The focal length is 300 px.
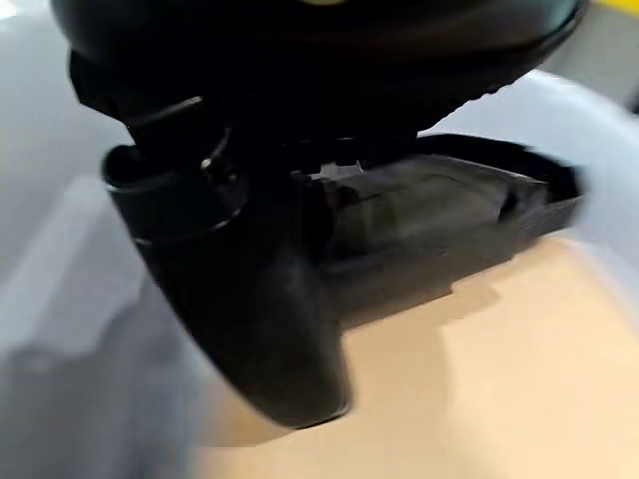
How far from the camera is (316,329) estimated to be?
76mm

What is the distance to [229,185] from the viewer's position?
0.189 feet

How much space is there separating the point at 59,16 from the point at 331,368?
0.301 feet

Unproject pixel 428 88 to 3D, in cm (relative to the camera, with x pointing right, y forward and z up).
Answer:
(2.1, 5.6, 3.0)

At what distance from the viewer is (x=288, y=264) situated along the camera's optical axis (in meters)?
0.067

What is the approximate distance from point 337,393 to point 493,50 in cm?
9.1

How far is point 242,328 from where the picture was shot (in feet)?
0.218

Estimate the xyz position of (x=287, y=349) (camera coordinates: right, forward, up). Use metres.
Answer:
(-0.008, 0.074, -0.025)

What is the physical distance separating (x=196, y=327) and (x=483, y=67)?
0.077 m

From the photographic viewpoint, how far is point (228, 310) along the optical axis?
0.063 metres

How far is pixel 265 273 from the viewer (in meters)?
0.063

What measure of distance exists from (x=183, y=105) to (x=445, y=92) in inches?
2.01

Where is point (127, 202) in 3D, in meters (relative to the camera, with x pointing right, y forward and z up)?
(-0.033, 0.052, 0.008)

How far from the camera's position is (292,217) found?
68 mm

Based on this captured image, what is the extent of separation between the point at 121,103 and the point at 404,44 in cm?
5.2

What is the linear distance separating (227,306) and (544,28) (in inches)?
3.06

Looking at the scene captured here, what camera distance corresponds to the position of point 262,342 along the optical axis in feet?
0.230

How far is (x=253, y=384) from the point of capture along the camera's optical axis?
7.9 centimetres
